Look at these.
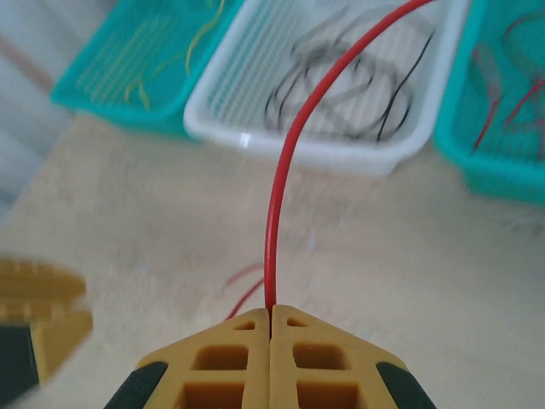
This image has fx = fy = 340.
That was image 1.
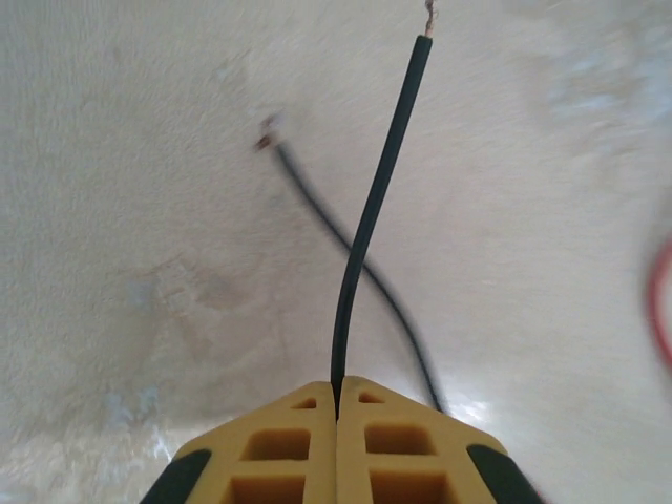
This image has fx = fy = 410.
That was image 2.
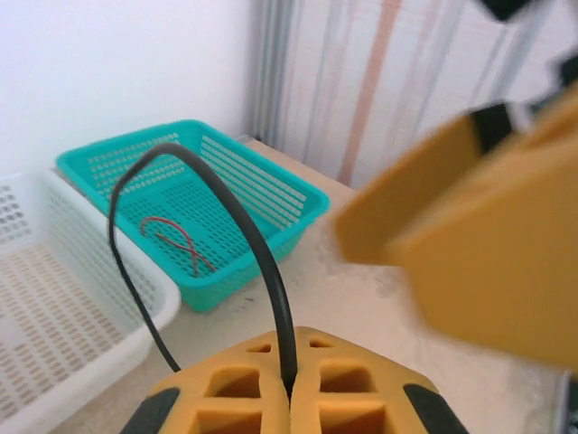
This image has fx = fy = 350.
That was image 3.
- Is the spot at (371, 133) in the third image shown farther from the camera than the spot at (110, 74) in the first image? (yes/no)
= yes
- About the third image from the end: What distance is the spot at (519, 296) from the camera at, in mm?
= 295
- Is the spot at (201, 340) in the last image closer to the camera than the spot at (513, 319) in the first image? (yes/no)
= no
